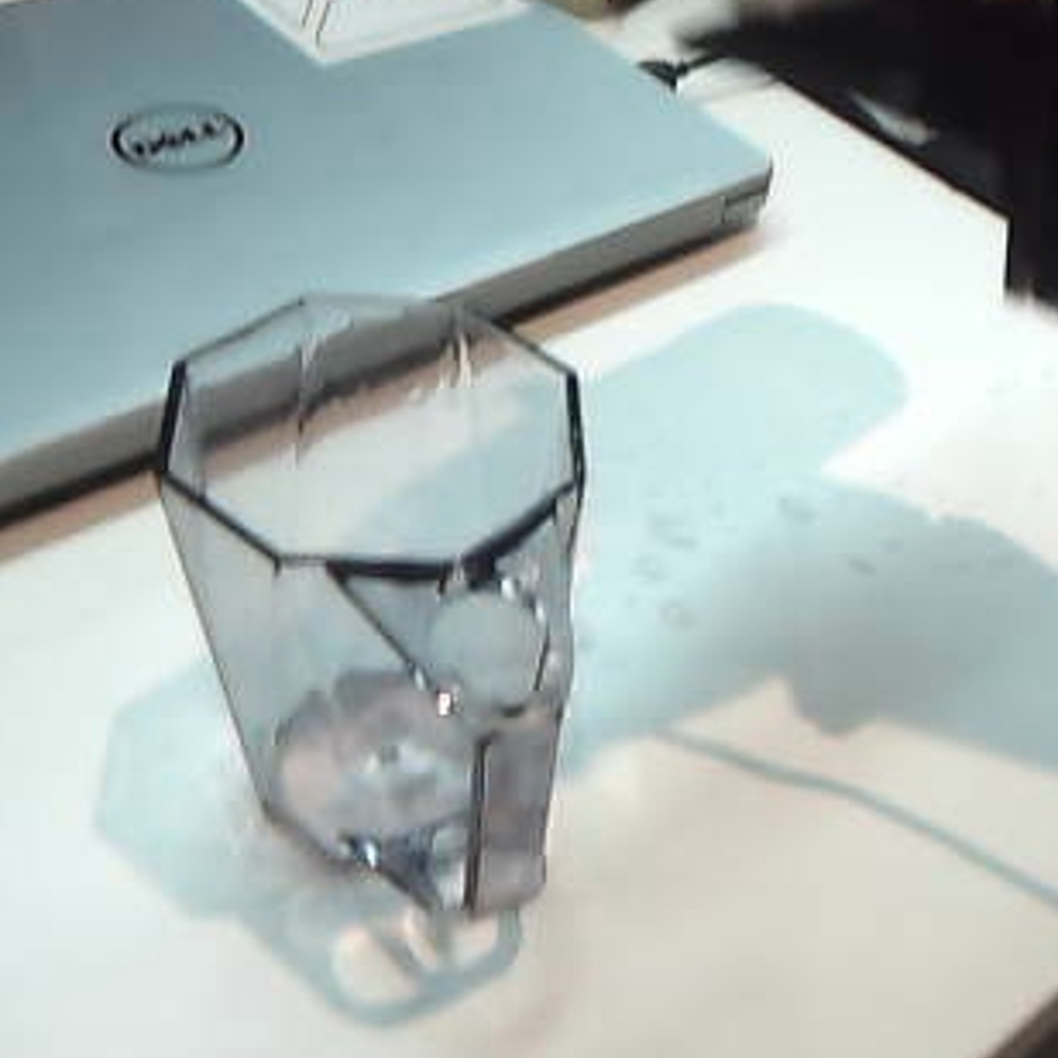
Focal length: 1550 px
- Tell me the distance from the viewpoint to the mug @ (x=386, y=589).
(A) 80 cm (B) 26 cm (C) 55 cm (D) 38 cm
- B
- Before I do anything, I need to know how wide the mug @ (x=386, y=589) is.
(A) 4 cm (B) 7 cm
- B
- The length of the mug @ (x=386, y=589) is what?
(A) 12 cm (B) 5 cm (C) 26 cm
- A
